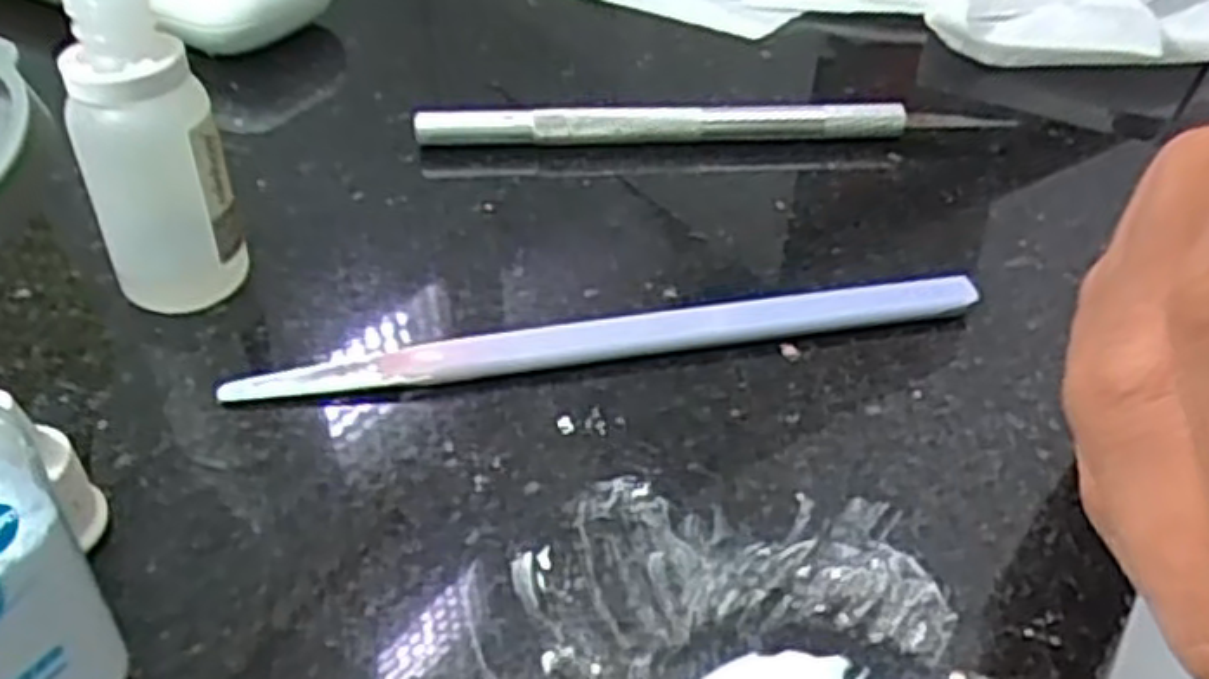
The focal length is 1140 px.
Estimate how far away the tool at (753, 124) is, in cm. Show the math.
Opposite edges: (411, 127), (1012, 120)
Physical span across the line of sight ≈ 14.3 cm
Apparent span = √((1012 − 411)² + (127 − 120)²) = 601 px
Depth = focal length × physical span / apparent span = 1140 × 14.3 / 601 = 27.1 cm
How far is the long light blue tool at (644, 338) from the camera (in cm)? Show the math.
Opposite edges: (216, 393), (979, 289)
Physical span across the line of sight ≈ 14.3 cm
Apparent span = √((979 − 216)² + (393 − 289)²) = 770 px
Depth = focal length × physical span / apparent span = 1140 × 14.3 / 770 = 21.2 cm
